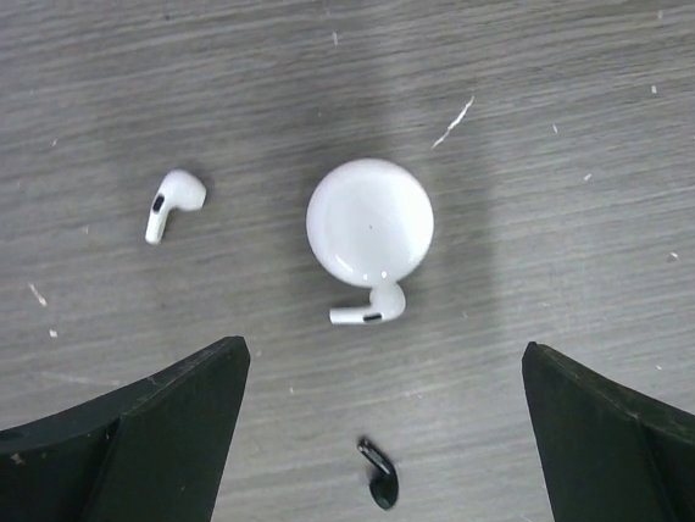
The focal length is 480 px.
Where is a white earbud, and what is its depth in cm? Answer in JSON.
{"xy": [179, 192], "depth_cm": 18.1}
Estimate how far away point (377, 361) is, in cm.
21.3
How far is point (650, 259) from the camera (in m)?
0.21
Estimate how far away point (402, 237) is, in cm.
18.5
